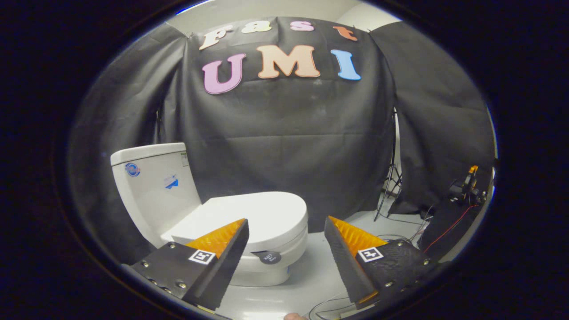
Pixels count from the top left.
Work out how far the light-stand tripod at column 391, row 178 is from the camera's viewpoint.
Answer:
0.900 m
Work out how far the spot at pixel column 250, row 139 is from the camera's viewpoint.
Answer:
0.785 m
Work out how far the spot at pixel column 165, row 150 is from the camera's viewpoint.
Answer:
0.387 m
